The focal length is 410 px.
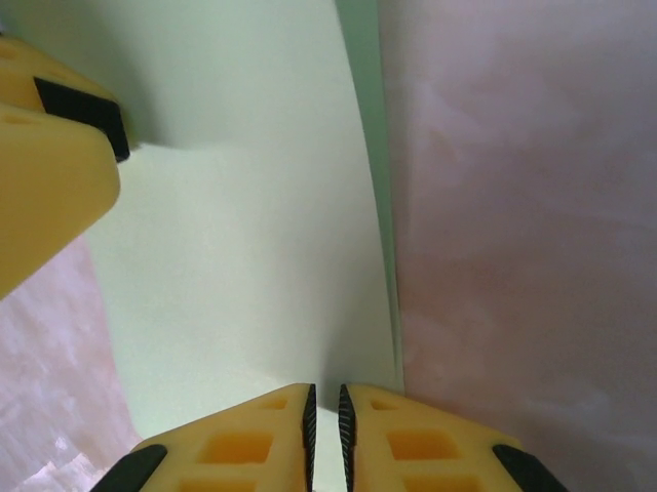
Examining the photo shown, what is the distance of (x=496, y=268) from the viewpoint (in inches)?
2.62

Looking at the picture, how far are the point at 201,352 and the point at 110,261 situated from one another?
0.137ft

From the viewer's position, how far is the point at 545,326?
0.065 m

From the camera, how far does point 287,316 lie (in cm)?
9.3

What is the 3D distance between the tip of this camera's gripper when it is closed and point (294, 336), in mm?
18

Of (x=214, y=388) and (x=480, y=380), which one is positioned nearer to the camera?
(x=480, y=380)

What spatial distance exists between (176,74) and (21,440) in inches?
9.98

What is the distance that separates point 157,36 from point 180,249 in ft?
0.163

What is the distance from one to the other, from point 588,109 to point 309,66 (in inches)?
1.75

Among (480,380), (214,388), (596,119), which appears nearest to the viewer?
(596,119)

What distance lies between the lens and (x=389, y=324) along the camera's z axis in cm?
8.0

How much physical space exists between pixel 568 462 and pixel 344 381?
0.145ft

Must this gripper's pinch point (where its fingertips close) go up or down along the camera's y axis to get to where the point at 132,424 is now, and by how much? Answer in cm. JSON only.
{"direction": "down", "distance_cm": 3.1}

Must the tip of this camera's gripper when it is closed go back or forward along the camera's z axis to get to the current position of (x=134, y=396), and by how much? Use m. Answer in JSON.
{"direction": "forward", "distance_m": 0.050}

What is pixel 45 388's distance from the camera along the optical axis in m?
0.187

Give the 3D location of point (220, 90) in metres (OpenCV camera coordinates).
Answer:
(-0.022, -0.033, 0.083)

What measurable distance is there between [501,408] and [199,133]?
8.3cm

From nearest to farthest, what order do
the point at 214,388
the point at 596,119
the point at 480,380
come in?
the point at 596,119, the point at 480,380, the point at 214,388

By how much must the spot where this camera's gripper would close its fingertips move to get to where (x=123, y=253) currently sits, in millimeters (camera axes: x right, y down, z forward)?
(-61, -34, 25)

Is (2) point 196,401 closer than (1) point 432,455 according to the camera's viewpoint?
No

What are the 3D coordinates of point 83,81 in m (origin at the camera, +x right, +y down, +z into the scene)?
(-0.057, -0.040, 0.093)

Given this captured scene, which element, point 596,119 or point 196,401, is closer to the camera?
point 596,119

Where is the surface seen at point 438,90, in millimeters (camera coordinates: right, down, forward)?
(17, -25, 63)

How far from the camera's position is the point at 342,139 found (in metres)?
0.073

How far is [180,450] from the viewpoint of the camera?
63 mm

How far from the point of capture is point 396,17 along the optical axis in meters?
0.063

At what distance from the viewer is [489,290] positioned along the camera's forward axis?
68mm
